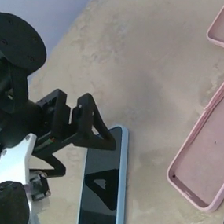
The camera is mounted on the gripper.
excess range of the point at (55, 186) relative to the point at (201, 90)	14.4 centimetres
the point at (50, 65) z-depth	74.2 centimetres
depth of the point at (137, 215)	37.1 centimetres
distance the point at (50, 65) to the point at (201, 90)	45.2 centimetres
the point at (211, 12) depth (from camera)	42.0 centimetres
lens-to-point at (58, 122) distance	34.8 centimetres
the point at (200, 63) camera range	39.6 centimetres
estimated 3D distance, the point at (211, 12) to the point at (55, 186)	36.3 centimetres
